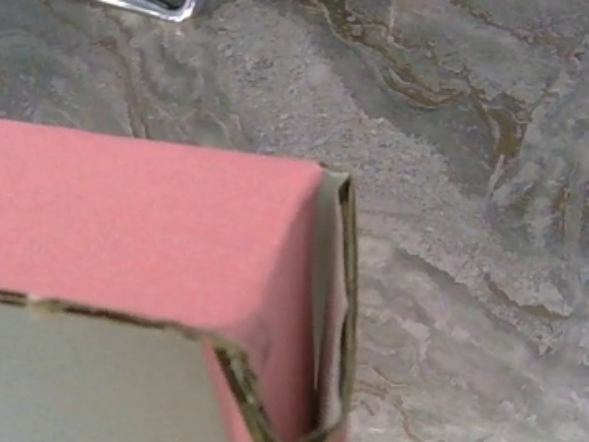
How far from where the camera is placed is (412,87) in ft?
1.036

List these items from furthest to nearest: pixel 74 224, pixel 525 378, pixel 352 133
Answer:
pixel 352 133 → pixel 525 378 → pixel 74 224

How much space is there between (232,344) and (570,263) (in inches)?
10.62

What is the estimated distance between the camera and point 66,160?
0.066m

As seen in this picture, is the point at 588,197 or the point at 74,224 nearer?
the point at 74,224

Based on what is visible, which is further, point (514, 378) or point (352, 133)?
point (352, 133)

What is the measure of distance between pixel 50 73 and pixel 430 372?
0.249 metres

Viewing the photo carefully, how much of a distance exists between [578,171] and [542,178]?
0.63 inches

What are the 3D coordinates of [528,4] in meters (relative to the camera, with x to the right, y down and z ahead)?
(0.112, -0.103, 0.317)

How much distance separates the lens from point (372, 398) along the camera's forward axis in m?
0.284

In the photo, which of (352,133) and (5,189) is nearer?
(5,189)

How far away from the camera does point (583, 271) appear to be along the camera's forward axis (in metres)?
0.283

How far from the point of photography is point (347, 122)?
12.47 inches

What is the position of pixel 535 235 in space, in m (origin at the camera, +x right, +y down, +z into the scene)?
(0.109, 0.007, 0.290)

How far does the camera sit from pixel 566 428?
26.9cm

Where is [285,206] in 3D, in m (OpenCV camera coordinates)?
(-0.001, -0.001, 0.061)

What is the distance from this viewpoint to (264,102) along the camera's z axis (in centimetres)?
32.6

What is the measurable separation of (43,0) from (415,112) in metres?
0.211

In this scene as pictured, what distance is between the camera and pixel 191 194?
0.062 meters

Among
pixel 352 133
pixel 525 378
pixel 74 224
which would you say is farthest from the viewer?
pixel 352 133

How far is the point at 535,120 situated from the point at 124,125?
0.660 feet

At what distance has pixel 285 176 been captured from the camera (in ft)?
0.214

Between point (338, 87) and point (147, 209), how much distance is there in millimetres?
272
